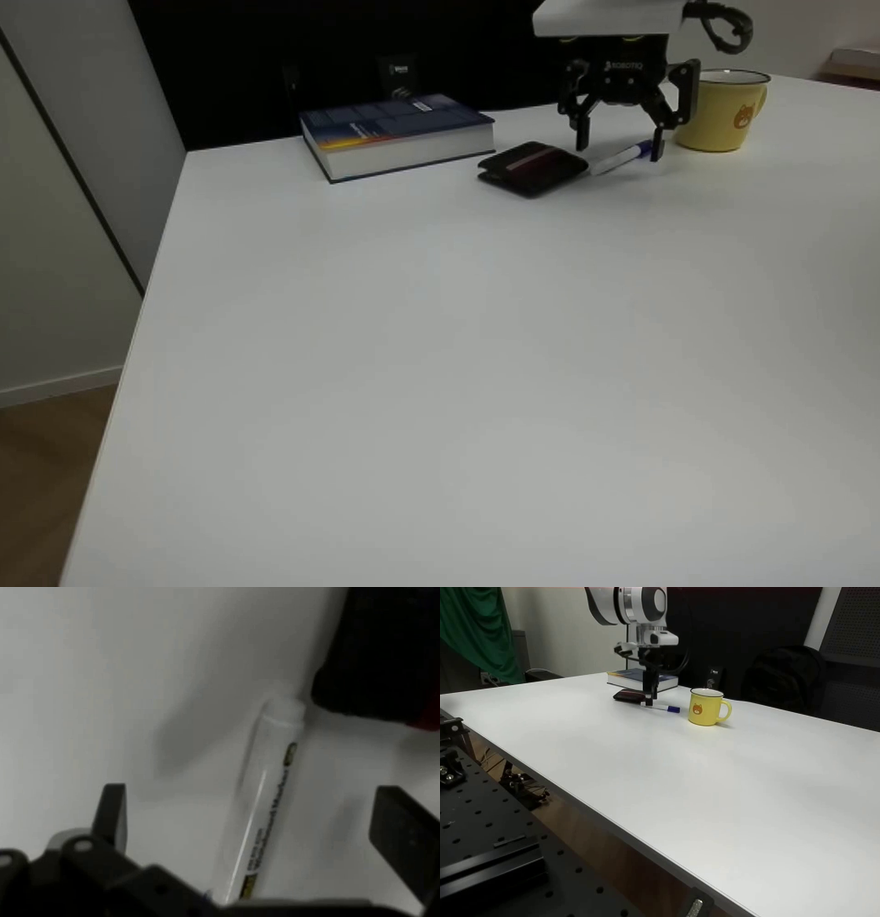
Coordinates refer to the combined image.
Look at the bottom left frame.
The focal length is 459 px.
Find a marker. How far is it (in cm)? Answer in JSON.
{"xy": [264, 788], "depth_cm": 16.7}
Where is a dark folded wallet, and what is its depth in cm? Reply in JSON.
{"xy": [420, 638], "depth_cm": 13.2}
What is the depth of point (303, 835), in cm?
18.7
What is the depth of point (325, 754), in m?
0.173
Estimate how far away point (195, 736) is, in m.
0.171
